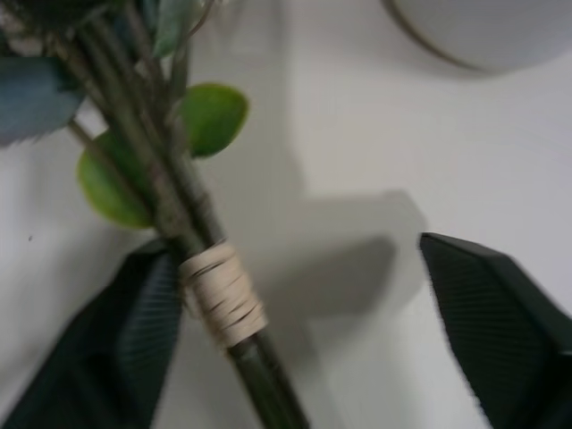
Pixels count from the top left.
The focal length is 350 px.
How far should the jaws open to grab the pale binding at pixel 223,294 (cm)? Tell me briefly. The pale binding at pixel 223,294 measures 1.5cm across.
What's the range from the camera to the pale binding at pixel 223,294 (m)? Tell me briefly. The range from the camera to the pale binding at pixel 223,294 is 0.083m.
